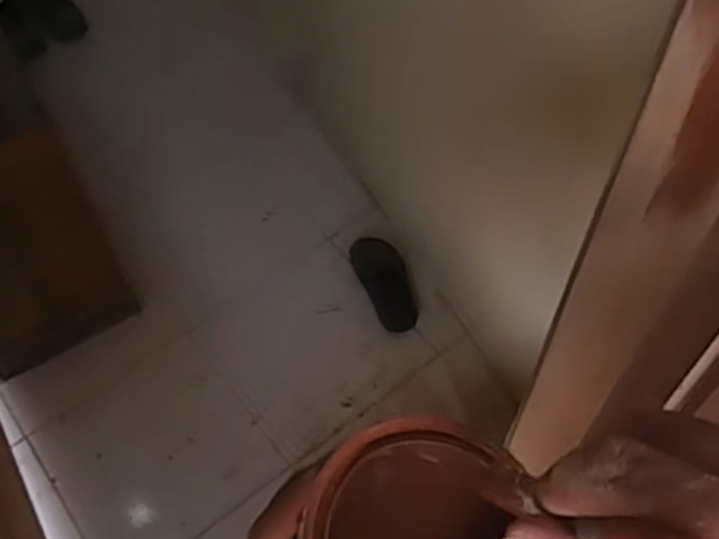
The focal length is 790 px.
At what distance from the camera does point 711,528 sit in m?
0.169

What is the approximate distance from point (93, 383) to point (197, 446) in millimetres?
255

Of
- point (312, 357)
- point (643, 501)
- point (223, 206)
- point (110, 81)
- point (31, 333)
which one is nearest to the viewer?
point (643, 501)

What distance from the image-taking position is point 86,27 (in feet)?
7.527

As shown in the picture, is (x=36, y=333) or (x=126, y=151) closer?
(x=36, y=333)

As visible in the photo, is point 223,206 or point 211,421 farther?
point 223,206

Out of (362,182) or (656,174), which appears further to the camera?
(362,182)

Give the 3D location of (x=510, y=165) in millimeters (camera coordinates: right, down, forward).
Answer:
(296, -204, 1555)

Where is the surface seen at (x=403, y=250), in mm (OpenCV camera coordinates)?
(98, -43, 1773)

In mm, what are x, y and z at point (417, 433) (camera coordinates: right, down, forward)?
(26, 73, 352)

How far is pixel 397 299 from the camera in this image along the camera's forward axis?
1713mm

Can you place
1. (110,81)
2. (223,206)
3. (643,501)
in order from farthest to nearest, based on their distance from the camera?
(110,81) → (223,206) → (643,501)

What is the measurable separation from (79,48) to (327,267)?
1052 mm

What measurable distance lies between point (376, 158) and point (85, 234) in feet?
2.135

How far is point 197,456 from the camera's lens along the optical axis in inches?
62.45

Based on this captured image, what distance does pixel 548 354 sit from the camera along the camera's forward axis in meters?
0.656

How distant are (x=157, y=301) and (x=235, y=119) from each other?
489 mm

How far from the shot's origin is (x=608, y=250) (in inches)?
20.14

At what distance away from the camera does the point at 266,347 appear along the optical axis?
169.4cm

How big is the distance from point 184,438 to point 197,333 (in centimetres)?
23.5

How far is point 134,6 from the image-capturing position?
8.009 feet

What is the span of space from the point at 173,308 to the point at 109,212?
327 mm

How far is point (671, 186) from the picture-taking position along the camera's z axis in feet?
1.437
